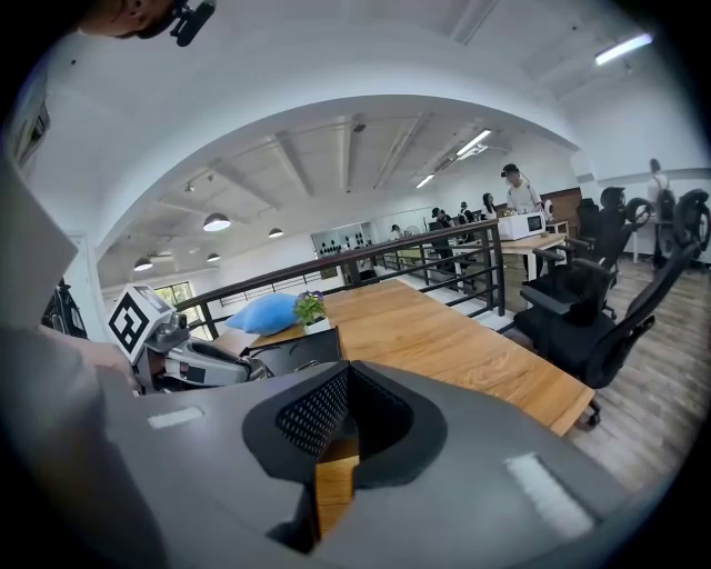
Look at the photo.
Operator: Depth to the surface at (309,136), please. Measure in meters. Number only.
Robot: 2.937
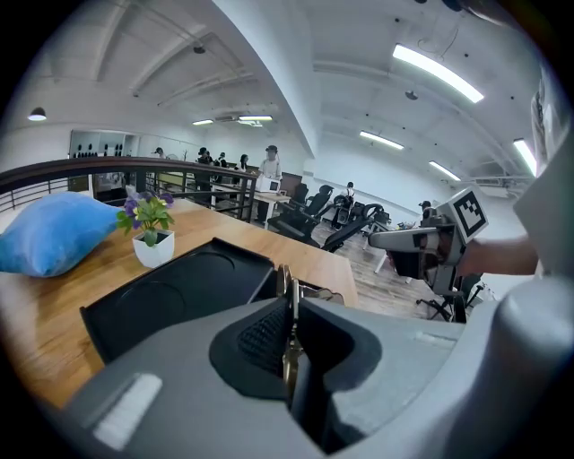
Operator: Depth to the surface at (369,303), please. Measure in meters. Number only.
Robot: 1.355
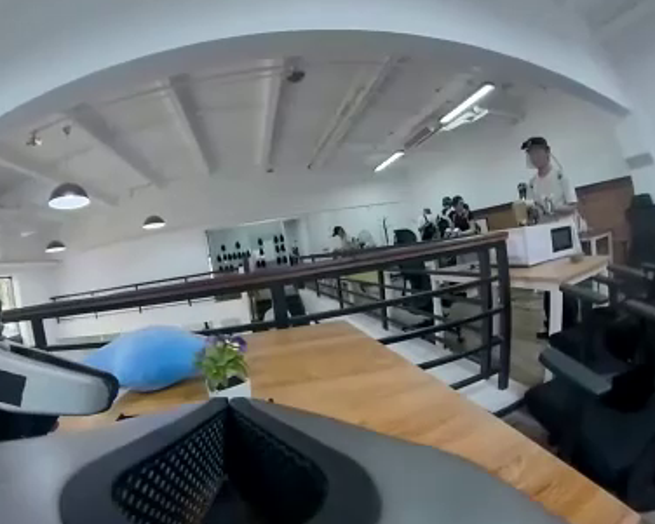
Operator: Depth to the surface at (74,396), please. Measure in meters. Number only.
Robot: 0.096
